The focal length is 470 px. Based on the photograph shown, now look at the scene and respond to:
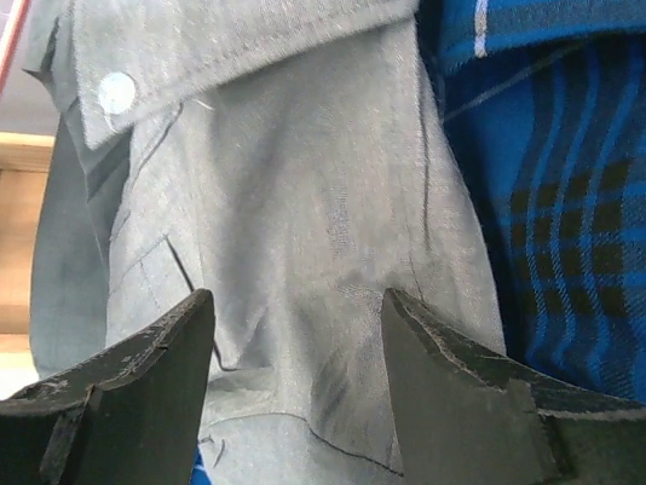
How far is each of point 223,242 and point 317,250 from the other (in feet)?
0.145

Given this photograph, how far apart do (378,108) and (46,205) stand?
35.8cm

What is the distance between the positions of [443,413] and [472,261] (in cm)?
4.6

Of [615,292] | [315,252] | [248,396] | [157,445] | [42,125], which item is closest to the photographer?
[157,445]

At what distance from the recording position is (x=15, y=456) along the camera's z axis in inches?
1.87

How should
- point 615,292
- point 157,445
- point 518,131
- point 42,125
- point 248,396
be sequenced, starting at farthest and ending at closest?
point 42,125, point 248,396, point 518,131, point 615,292, point 157,445

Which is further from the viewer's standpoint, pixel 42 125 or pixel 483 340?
pixel 42 125

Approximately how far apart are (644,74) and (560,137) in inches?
0.90

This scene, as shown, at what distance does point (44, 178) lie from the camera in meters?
0.518

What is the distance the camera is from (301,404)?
7.68 inches

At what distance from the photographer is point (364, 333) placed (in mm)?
158

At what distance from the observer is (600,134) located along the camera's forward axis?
12.0cm

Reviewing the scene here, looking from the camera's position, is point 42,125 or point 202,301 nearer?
point 202,301

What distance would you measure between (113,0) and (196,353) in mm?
99

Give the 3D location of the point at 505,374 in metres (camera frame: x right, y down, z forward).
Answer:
(0.032, 0.023, 0.085)

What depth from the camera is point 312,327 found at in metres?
0.178

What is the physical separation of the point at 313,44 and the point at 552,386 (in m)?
0.092

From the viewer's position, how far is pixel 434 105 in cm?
12.4

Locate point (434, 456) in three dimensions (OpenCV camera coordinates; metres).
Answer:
(0.022, 0.042, 0.093)

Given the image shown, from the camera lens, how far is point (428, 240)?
12.8cm

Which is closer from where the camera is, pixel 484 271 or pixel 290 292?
pixel 484 271

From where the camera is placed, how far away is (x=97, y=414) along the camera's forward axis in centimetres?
6.1

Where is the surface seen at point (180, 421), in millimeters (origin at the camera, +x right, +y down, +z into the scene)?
(-32, 40, 104)
